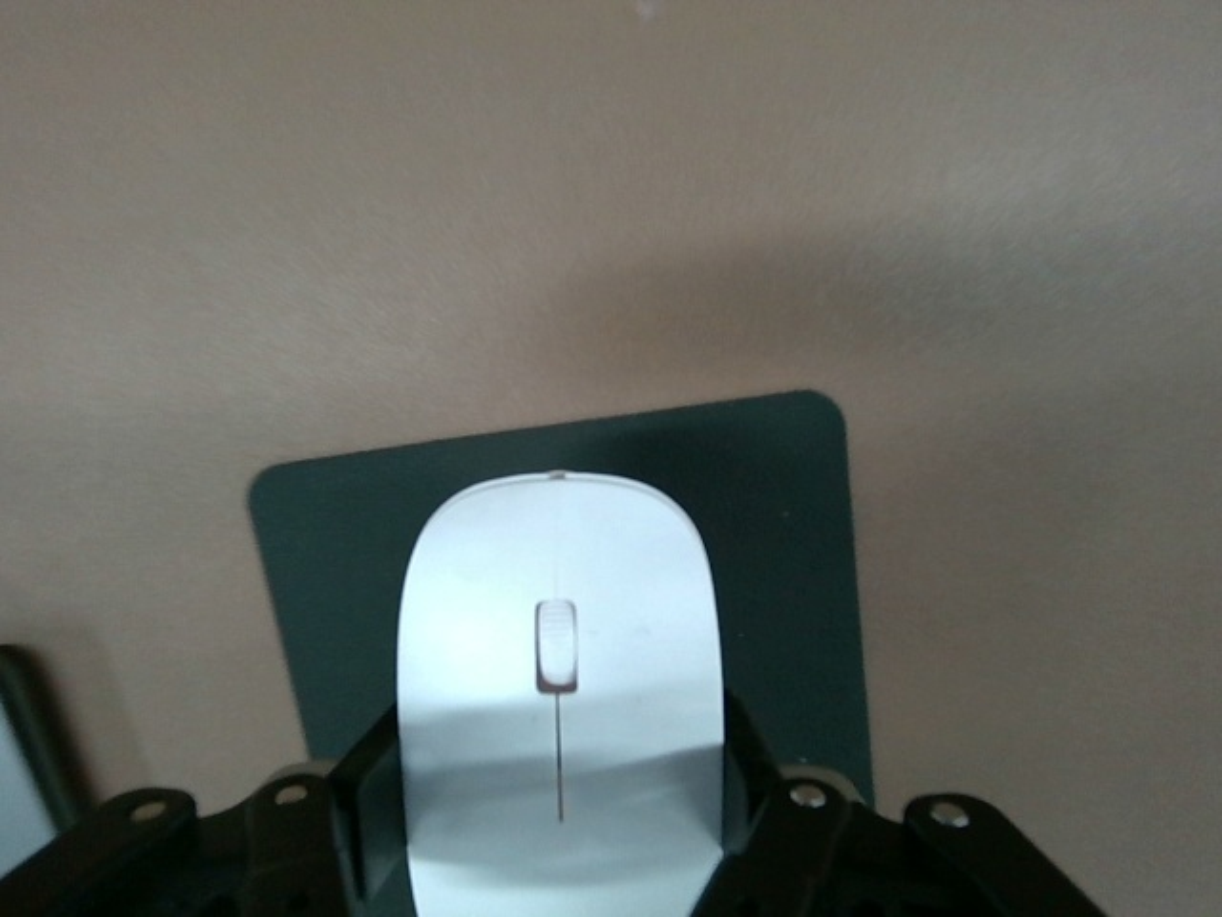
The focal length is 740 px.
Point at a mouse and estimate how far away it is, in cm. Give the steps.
Location: (562, 730)
Edges: (398, 694), (720, 694)
Size in pixels = 720 − 398 = 322 px
Physical size ≈ 5.5 cm
Depth = focal length × physical size / size in pixels = 740 × 5.5 / 322 = 12.6 cm
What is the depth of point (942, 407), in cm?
19.7
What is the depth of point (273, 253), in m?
0.190
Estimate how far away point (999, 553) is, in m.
0.204
